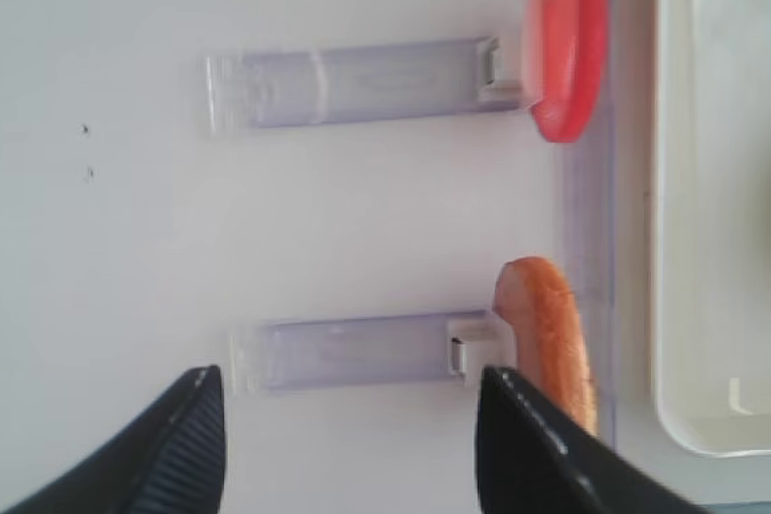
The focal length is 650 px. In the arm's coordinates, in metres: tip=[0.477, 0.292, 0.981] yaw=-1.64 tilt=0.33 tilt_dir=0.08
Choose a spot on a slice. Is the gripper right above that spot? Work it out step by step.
Slice: at (535, 301)
Where the gripper would land: (364, 278)
Gap right in the picture ≈ 0.063 m
Gap up in the picture ≈ -0.001 m
Picture right, in the arm's axes = (cos(yaw), sin(yaw)) = (cos(-1.64), sin(-1.64)) = (-0.069, -0.998)
Picture up, in the arm's axes = (-sin(yaw), cos(yaw)) = (0.998, -0.069)
Move = gap right * picture right + gap up * picture up = 0.063 * (-0.069, -0.998) + (-0.001) * (0.998, -0.069) = (-0.005, -0.063) m
New position = tip + move = (0.477, 0.292) + (-0.005, -0.063) = (0.472, 0.229) m
Distance to move = sqrt((-0.005)^2 + (-0.063)^2) = 0.063 m
Lined up (within 0.02 m)? 0.063 >= 0.02, so no
